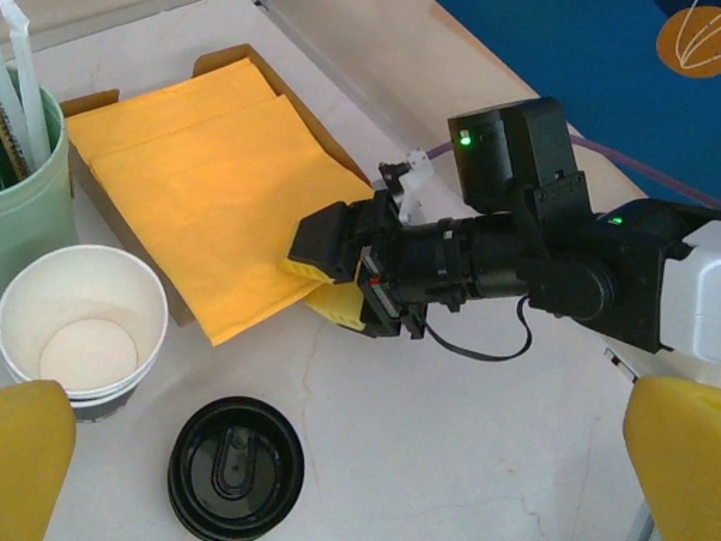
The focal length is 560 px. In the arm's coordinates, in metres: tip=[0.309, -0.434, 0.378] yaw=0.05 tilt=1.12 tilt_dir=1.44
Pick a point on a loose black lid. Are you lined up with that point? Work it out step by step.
Loose black lid: pixel (235, 468)
Where the gripper would land if lowered straight down: below the image
Error right in the image ≈ 0.035 m
Error up in the image ≈ 0.052 m
Image right, in the arm's axes = (cos(yaw), sin(yaw)) = (cos(0.05), sin(0.05)) = (0.999, 0.050)
Image up, in the arm's axes = (-sin(yaw), cos(yaw)) = (-0.050, 0.999)
Move = error right * image right + error up * image up = 0.035 * (0.999, 0.050) + 0.052 * (-0.050, 0.999) = (0.032, 0.054) m
Target = tip + move = (0.309, -0.434) + (0.032, 0.054) = (0.341, -0.380) m
Length of the move = sqrt(0.032^2 + 0.054^2) = 0.063 m
Lined up (within 0.02 m)? 0.063 >= 0.02, so no
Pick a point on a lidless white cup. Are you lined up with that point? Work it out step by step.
Lidless white cup: pixel (82, 316)
Where the gripper would land if lowered straight down: below the image
Error right in the image ≈ -0.085 m
Error up in the image ≈ 0.137 m
Image right, in the arm's axes = (cos(yaw), sin(yaw)) = (cos(0.05), sin(0.05)) = (0.999, 0.050)
Image up, in the arm's axes = (-sin(yaw), cos(yaw)) = (-0.050, 0.999)
Move = error right * image right + error up * image up = -0.085 * (0.999, 0.050) + 0.137 * (-0.050, 0.999) = (-0.092, 0.133) m
Target = tip + move = (0.309, -0.434) + (-0.092, 0.133) = (0.217, -0.301) m
Length of the move = sqrt((-0.092)^2 + 0.133^2) = 0.162 m
Lined up (within 0.02 m)? 0.162 >= 0.02, so no
